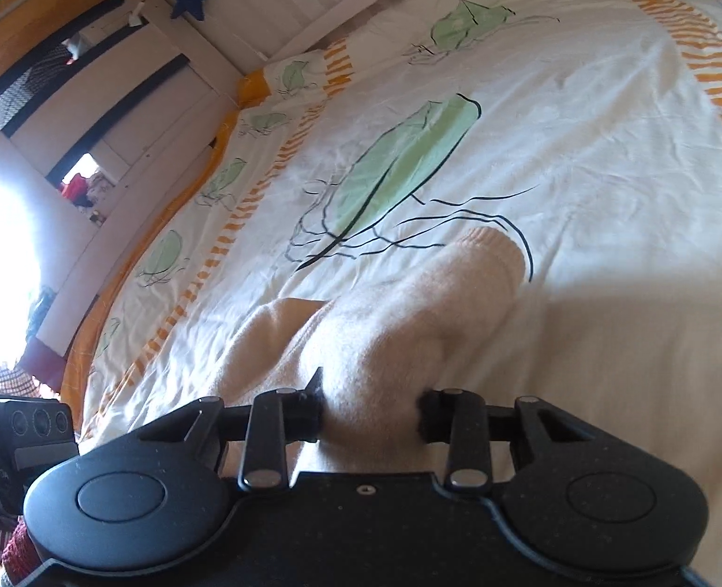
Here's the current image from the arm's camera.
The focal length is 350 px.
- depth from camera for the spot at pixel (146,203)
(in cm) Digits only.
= 96.7
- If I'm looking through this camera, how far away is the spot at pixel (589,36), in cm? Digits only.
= 30.4
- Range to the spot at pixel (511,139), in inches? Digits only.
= 11.0
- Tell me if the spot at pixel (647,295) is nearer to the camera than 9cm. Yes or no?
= No.
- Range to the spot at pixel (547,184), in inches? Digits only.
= 8.6
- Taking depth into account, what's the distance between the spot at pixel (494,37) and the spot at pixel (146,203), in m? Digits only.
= 1.083
